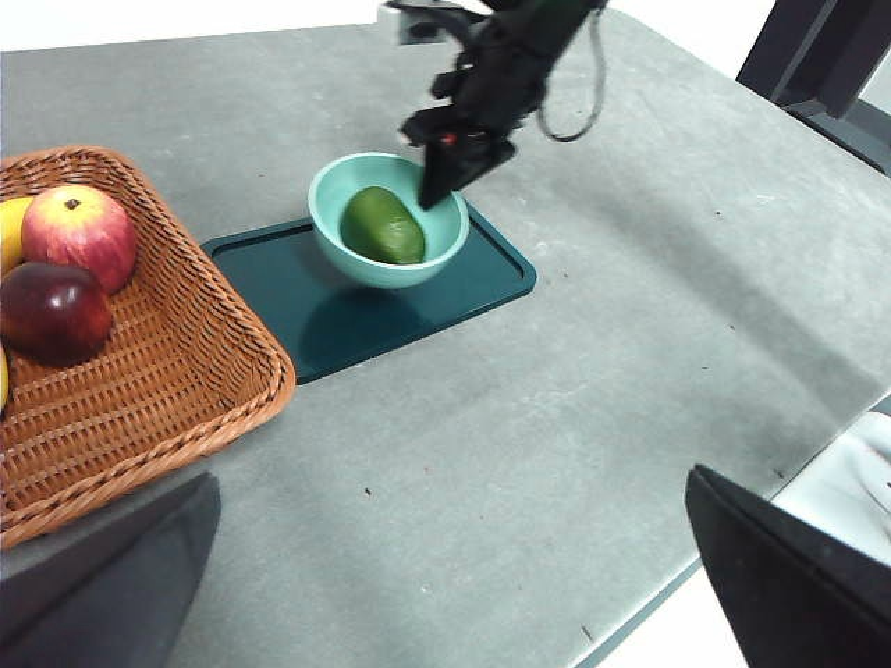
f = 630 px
Question: To get to the dark teal tray at x=332, y=323, must the wicker basket at x=190, y=372 move right or left in the picture?
Answer: right

Question: To get the wicker basket at x=190, y=372 over to the teal bowl at x=348, y=174, would it have to go right or left in the image?
Answer: right

Question: Given the teal bowl at x=348, y=174, is the wicker basket at x=190, y=372 down or up from it in the picture?
Answer: down

Question: Suppose the fingers open to 2 inches. Is the teal bowl at x=348, y=174 narrow enough to slip between them? Yes or no?
Answer: no

Question: Direction in the image for moving the dark teal tray at x=332, y=323 to the teal bowl at x=348, y=174? Answer up or down.
Answer: up

